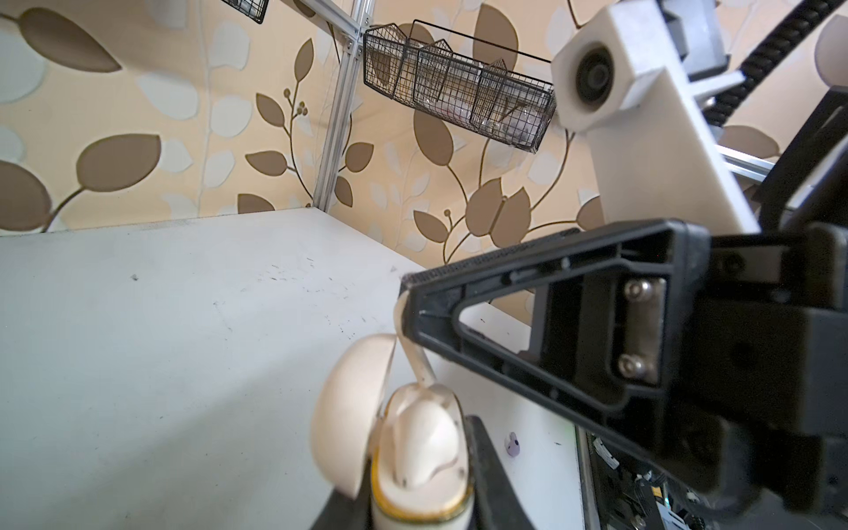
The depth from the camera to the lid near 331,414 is 0.066 m.
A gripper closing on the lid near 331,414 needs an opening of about 0.015 m.
